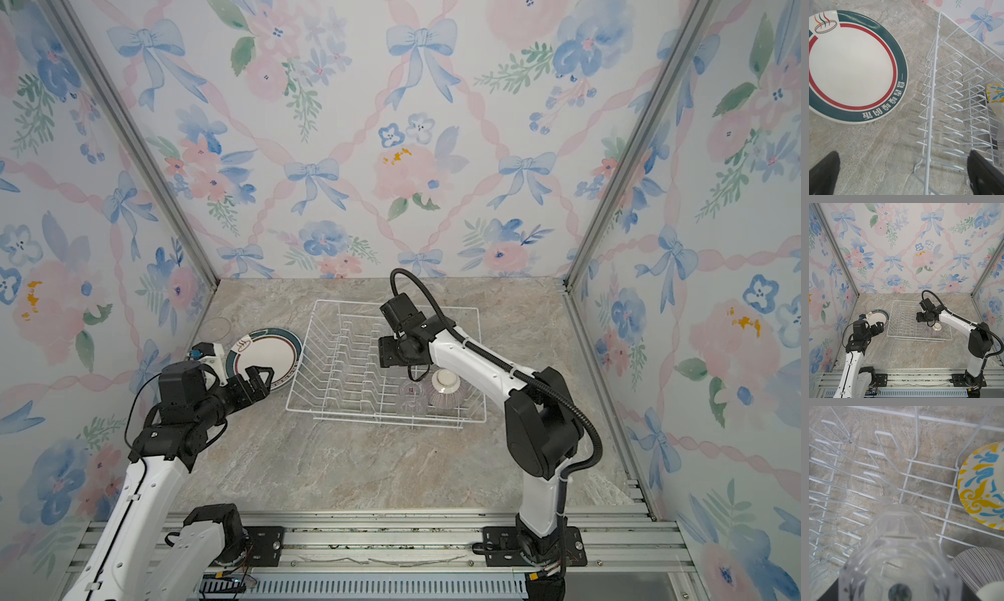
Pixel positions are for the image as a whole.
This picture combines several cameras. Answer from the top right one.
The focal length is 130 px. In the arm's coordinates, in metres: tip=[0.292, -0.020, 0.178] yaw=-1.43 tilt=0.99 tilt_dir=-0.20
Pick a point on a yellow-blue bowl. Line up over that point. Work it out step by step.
Yellow-blue bowl: pixel (996, 93)
Going straight down, the gripper lands at: (857, 152)
Gap right in the picture ≈ 0.398 m
Gap up in the picture ≈ 0.153 m
Picture right, in the arm's axes = (cos(yaw), sin(yaw)) = (cos(-1.43), sin(-1.43)) = (0.140, -0.990)
Picture up, in the arm's axes = (-sin(yaw), cos(yaw)) = (0.990, 0.140)
Move = gap right × picture right + gap up × picture up = 0.398 × (0.140, -0.990) + 0.153 × (0.990, 0.140) = (0.207, -0.373) m
Target = tip + move = (0.292, -0.020) + (0.207, -0.373) = (0.499, -0.393) m
Distance to move = √(0.207² + (-0.373)²) = 0.427 m
Lined up before moving (within 0.02 m)? 0.427 ≥ 0.02, so no
